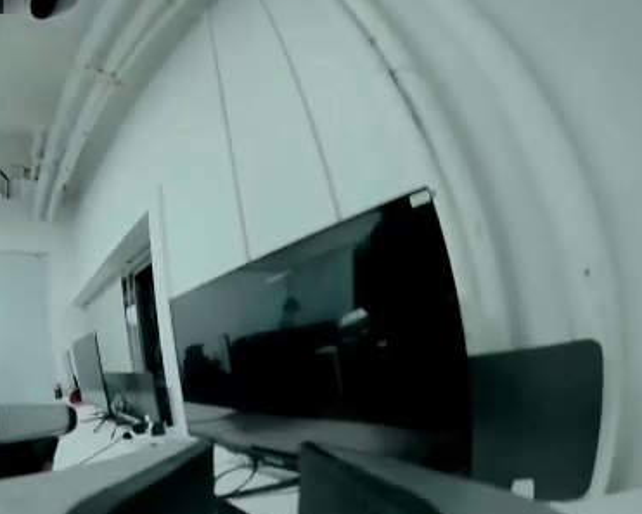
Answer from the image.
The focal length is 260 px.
Relative to the camera, the point at (30, 381) sits at a depth of one thousand three hundred twenty-two millimetres.
The point at (30, 381) lies at a distance from the point at (393, 130) of about three thousand two hundred fourteen millimetres.
The distance from the camera to the point at (478, 284) is four hundred eighteen millimetres.
The photo places the point at (132, 352) at a depth of one thousand four hundred fifty-five millimetres.
